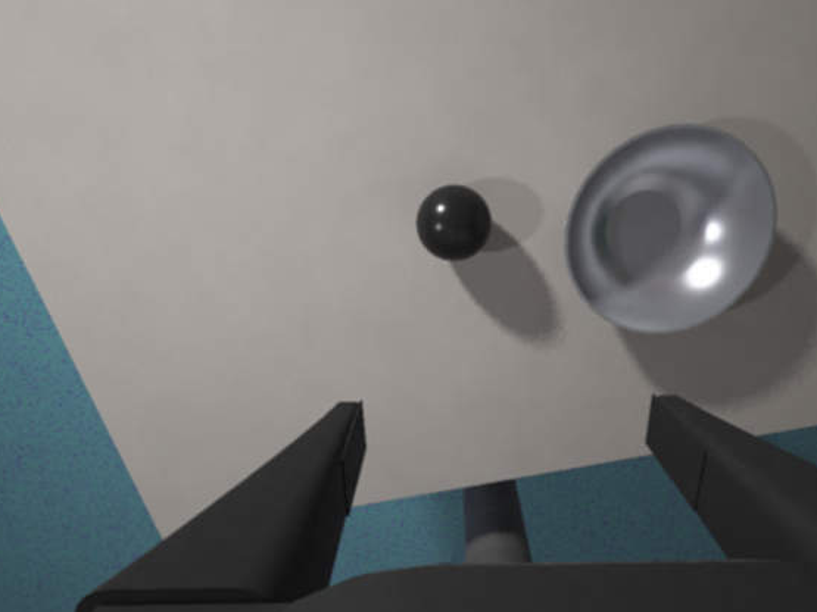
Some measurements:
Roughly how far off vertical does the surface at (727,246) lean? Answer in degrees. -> 37
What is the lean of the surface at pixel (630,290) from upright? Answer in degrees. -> 49
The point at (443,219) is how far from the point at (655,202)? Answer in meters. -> 0.204
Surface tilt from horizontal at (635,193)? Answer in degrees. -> 5
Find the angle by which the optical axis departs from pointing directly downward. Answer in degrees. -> 17
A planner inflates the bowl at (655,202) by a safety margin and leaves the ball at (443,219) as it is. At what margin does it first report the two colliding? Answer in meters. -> 0.062
